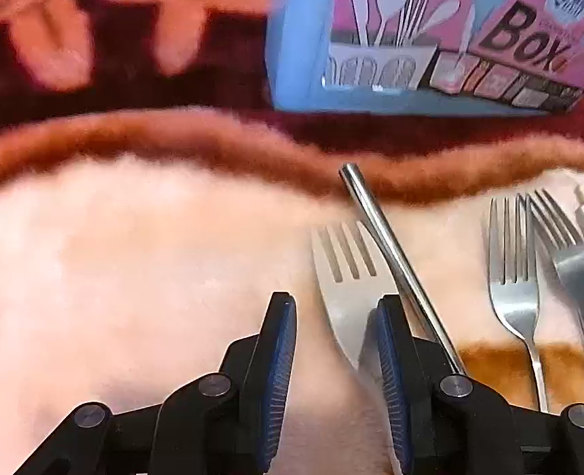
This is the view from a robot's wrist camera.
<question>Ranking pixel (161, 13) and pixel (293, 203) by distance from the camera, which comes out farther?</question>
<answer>Pixel (161, 13) sits farther back.</answer>
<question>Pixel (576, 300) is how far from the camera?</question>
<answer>Looks like 5.7 inches.</answer>
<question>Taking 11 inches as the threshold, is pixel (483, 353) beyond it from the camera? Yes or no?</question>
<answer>no</answer>
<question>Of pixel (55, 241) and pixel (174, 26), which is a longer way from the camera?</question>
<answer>Pixel (174, 26) is farther.</answer>
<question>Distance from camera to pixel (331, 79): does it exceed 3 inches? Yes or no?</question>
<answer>yes</answer>
